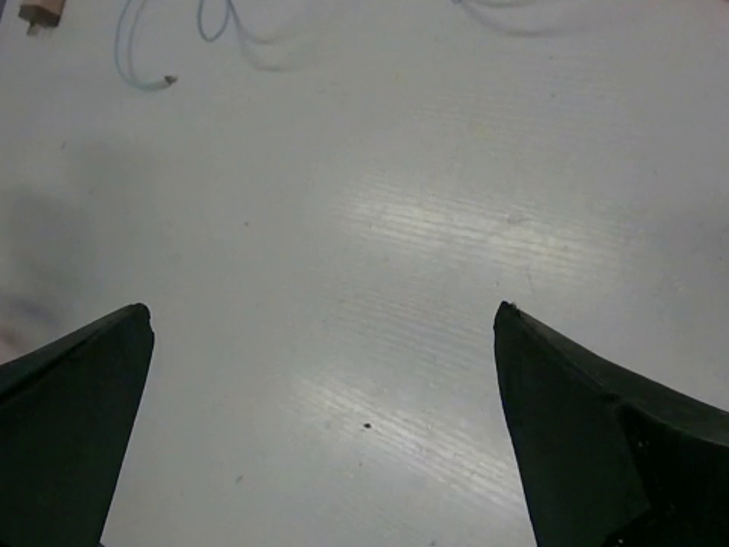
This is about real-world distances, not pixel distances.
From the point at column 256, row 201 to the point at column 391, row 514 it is 232mm.
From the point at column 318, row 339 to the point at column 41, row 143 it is 421mm.
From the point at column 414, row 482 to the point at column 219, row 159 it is 280mm.
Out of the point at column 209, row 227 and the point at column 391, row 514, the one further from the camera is the point at column 209, row 227.
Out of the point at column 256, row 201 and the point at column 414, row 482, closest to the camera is the point at column 414, row 482.
